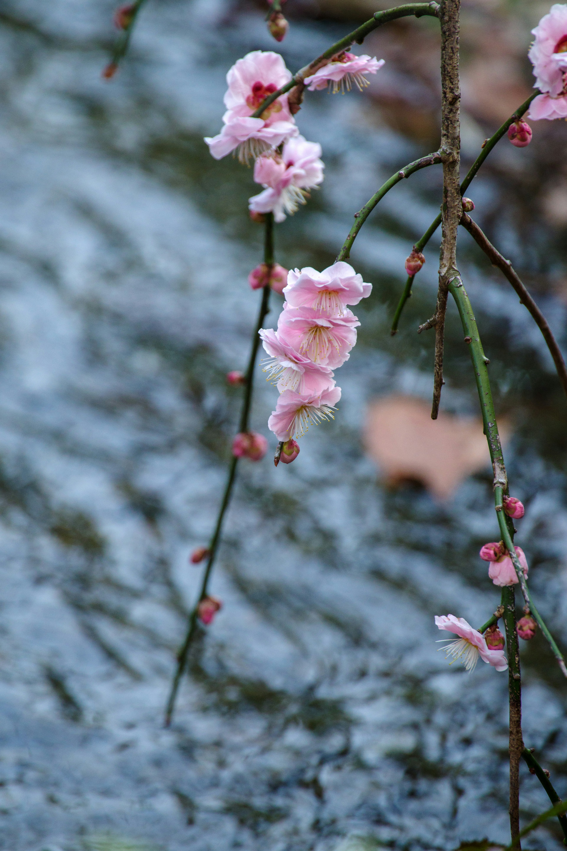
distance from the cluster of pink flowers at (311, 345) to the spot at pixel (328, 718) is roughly 17.9 centimeters
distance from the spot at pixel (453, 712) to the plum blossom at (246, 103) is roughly 21.6 centimeters
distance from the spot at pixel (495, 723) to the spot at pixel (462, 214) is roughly 20.0 centimeters
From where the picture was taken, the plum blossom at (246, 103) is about 29.3 centimeters away.
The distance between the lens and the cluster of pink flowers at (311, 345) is 26.2 centimeters.
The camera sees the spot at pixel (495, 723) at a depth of 40.0 centimeters.
